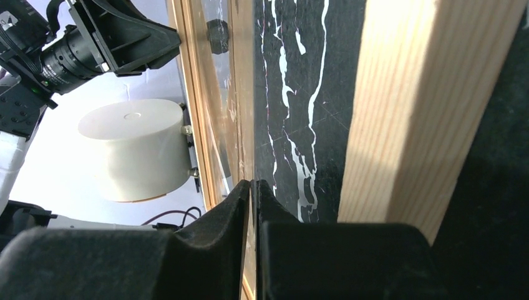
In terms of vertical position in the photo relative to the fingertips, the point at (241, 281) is further down.
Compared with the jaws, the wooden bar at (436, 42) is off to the right.
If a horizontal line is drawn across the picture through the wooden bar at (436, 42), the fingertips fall below it.
